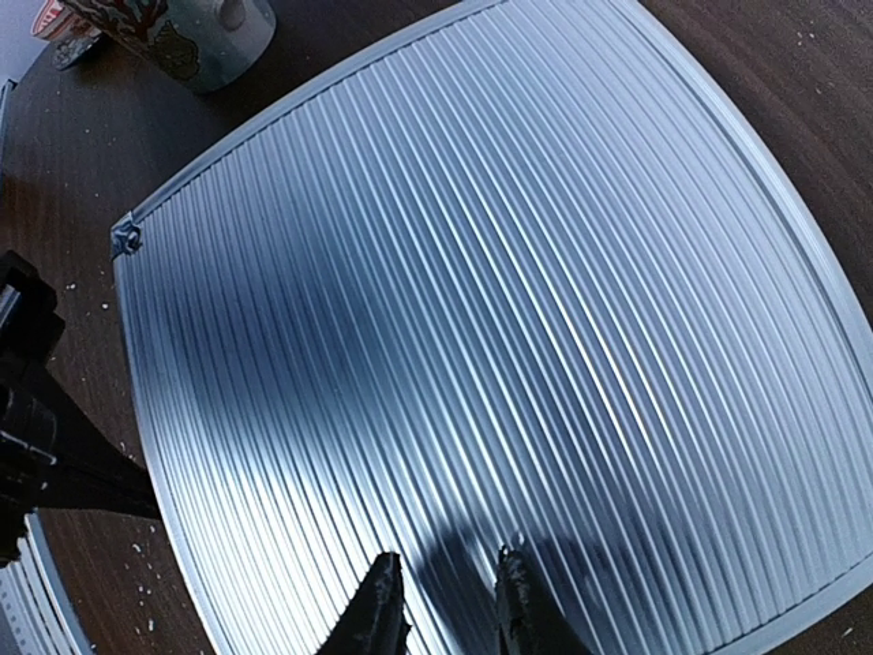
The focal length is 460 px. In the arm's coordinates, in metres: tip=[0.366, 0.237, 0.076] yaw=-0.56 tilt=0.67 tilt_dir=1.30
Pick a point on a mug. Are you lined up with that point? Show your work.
Mug: at (205, 41)
Where the gripper would land, going straight down: (458, 562)
Offset right in the picture ≈ -0.135 m
Offset up in the picture ≈ 0.228 m
Picture right, in the arm's axes = (cos(yaw), sin(yaw)) = (cos(-0.56), sin(-0.56)) = (0.847, -0.531)
Picture up, in the arm's axes = (-sin(yaw), cos(yaw)) = (0.531, 0.847)
Move = offset right * picture right + offset up * picture up = -0.135 * (0.847, -0.531) + 0.228 * (0.531, 0.847) = (0.007, 0.265) m
Target = tip + move = (0.366, 0.237) + (0.007, 0.265) = (0.373, 0.502) m
Length of the move = sqrt(0.007^2 + 0.265^2) = 0.265 m
Lined up (within 0.02 m)? 0.265 >= 0.02, so no
